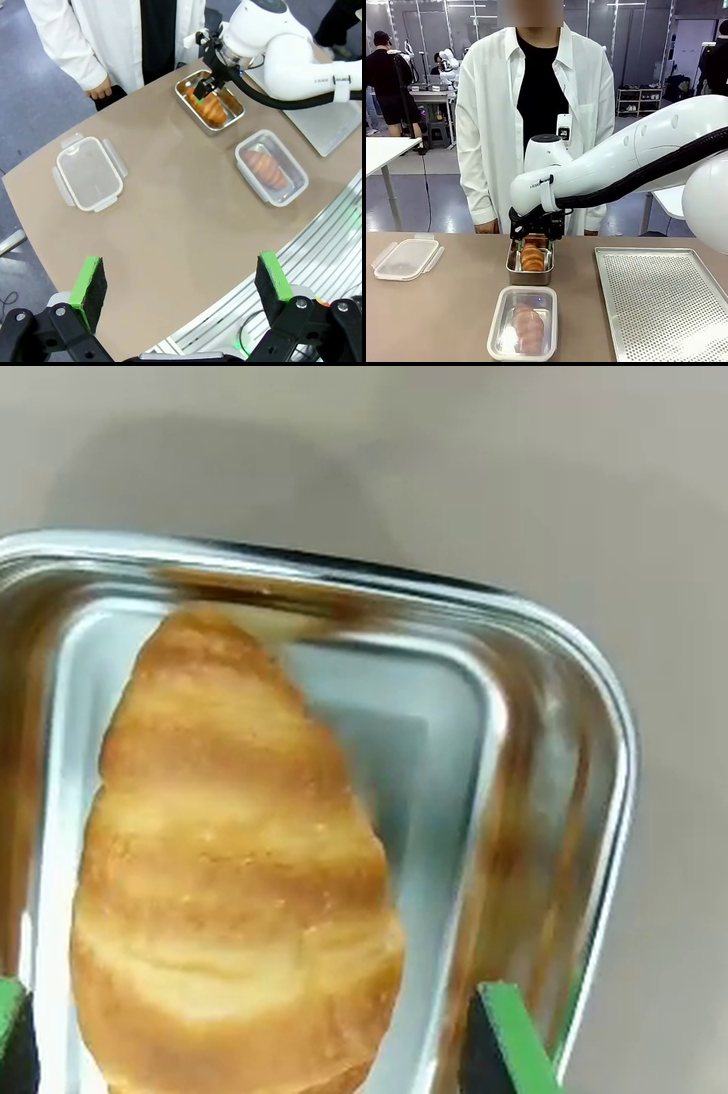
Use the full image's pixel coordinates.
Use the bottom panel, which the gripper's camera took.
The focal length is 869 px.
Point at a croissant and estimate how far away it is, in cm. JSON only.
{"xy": [235, 905], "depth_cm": 15.2}
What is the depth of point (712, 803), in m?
0.189
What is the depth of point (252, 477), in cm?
18.1
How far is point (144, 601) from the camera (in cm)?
18.2
